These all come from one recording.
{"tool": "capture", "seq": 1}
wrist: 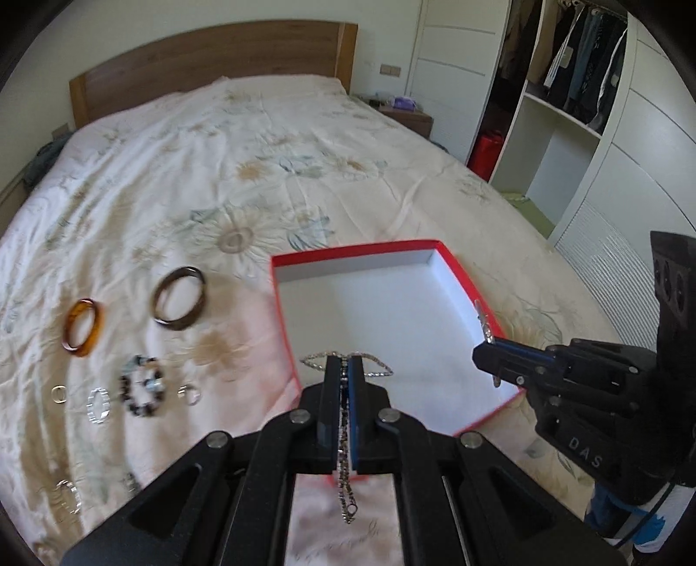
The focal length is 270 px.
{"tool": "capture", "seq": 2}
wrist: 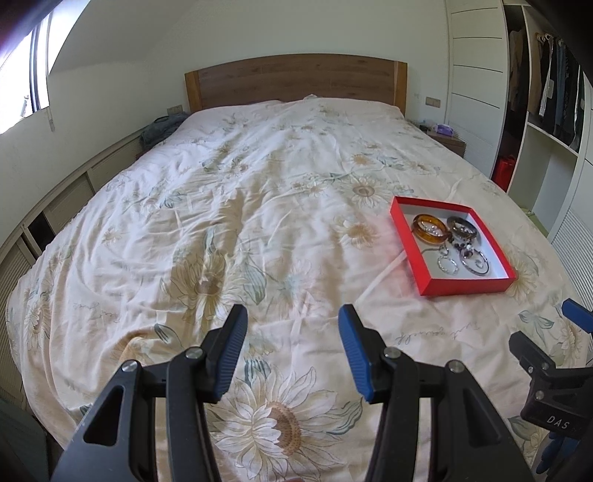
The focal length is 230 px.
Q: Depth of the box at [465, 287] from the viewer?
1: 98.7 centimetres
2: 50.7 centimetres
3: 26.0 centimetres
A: 3: 26.0 centimetres
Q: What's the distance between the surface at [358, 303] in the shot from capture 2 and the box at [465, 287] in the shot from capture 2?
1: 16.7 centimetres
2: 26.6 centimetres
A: 1: 16.7 centimetres
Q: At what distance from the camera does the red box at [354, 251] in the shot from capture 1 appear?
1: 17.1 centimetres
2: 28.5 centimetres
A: 2: 28.5 centimetres
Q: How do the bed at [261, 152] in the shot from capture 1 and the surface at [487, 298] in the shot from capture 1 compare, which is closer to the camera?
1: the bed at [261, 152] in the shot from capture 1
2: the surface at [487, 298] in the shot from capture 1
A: 2: the surface at [487, 298] in the shot from capture 1
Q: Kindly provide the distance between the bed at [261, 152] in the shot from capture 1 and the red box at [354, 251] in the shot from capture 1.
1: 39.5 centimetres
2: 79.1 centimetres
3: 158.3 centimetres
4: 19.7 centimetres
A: 1: 39.5 centimetres
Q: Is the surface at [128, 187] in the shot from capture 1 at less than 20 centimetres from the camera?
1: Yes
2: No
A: 2: No
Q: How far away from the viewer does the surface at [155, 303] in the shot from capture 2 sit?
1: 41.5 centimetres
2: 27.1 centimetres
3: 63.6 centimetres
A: 2: 27.1 centimetres
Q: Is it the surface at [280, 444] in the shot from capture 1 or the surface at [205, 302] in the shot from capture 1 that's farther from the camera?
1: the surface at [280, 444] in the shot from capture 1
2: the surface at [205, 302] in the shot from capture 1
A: 2: the surface at [205, 302] in the shot from capture 1
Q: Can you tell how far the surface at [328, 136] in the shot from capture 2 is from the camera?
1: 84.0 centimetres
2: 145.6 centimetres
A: 1: 84.0 centimetres
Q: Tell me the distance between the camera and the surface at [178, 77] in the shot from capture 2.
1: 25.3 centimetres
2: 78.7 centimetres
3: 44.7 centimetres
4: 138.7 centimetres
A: 4: 138.7 centimetres
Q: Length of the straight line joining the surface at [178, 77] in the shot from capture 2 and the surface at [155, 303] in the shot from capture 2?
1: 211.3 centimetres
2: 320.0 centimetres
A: 1: 211.3 centimetres
